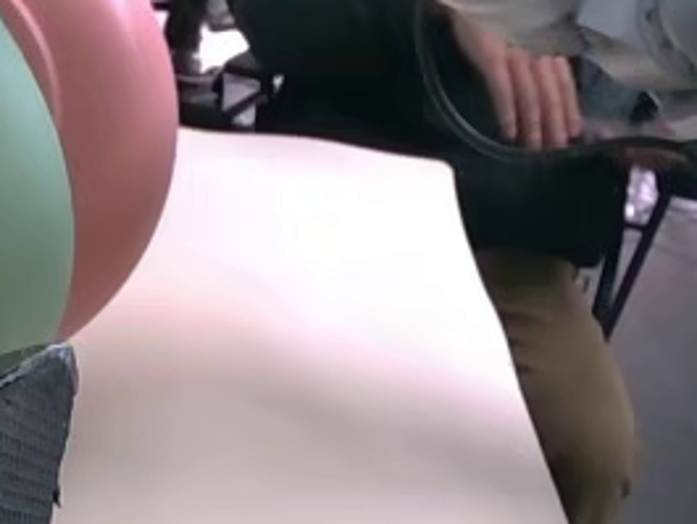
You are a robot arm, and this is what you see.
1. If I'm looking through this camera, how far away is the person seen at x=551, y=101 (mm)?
825 mm
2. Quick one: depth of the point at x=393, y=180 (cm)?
71.8 cm
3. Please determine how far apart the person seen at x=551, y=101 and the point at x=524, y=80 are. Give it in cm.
2.7 cm
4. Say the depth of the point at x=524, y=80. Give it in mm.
825 mm
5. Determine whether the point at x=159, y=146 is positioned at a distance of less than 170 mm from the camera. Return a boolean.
False
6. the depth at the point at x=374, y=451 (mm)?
417 mm
